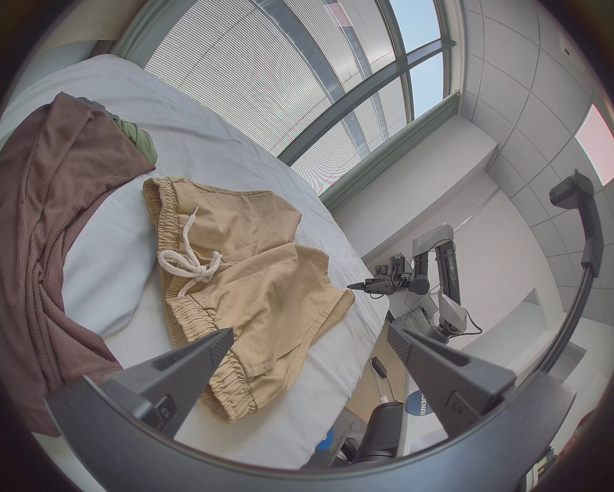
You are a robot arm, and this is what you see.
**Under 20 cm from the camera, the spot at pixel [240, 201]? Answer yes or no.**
No.

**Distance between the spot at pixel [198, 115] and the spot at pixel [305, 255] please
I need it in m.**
0.786 m.

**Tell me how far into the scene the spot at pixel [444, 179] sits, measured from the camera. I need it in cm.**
167.0 cm.

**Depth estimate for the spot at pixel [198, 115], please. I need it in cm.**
53.8 cm.

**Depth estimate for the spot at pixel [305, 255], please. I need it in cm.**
41.7 cm.

